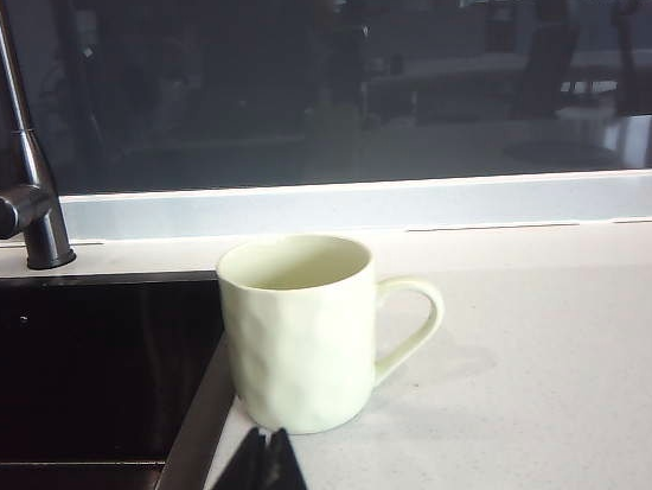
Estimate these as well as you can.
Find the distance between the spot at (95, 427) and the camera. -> 0.36 metres
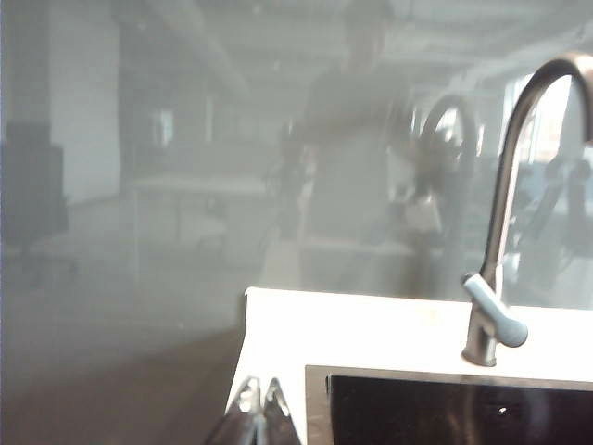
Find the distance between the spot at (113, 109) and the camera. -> 0.58 metres
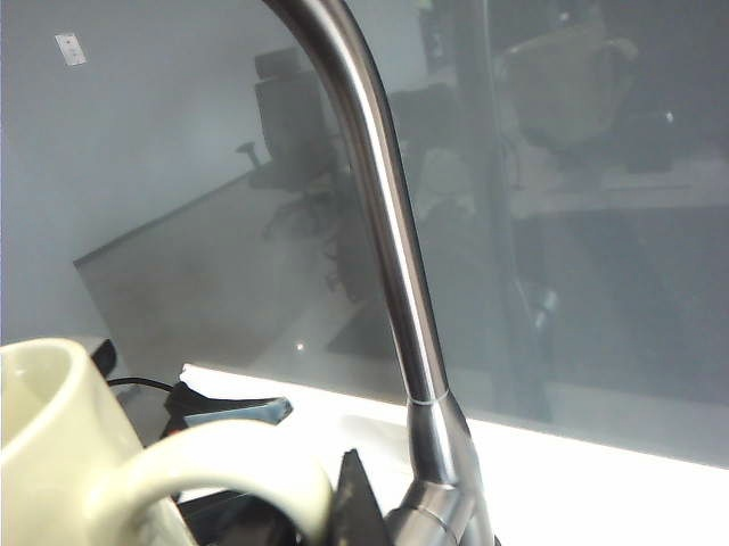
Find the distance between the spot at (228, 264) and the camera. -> 0.42 metres
